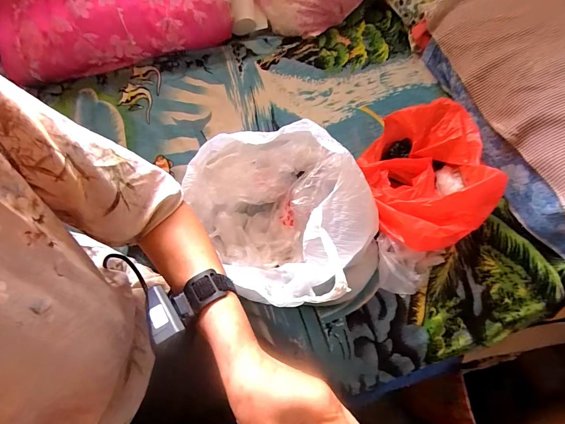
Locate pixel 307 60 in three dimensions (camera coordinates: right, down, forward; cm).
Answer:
(6.6, -40.4, 83.1)

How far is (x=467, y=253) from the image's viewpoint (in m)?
0.614

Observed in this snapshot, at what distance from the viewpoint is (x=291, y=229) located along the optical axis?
60.0 centimetres

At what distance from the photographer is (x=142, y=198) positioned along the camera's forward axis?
354 millimetres

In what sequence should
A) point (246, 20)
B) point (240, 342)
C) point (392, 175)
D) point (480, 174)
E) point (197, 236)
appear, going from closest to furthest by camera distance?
point (240, 342) < point (197, 236) < point (480, 174) < point (392, 175) < point (246, 20)

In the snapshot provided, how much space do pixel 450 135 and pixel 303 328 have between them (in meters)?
0.467

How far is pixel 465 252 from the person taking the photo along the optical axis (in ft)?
2.017

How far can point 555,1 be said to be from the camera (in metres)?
0.658

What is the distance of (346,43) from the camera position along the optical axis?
83.9cm

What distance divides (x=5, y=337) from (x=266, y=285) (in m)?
0.345

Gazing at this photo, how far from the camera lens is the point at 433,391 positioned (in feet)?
2.275

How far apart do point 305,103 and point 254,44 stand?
0.800 feet

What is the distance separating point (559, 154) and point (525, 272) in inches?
8.98

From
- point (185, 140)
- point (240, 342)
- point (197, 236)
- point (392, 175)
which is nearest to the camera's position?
point (240, 342)

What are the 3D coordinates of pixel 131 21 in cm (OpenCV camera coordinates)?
(-36.0, -45.4, 74.4)

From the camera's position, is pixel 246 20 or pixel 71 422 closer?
pixel 71 422

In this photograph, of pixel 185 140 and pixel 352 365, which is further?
pixel 185 140

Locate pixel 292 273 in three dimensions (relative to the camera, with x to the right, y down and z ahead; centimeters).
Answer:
(1.6, 10.1, 50.9)

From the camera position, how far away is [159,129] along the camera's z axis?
0.757 m

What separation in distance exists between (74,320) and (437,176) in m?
0.656

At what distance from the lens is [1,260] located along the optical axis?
22.0cm

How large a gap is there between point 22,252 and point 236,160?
423mm
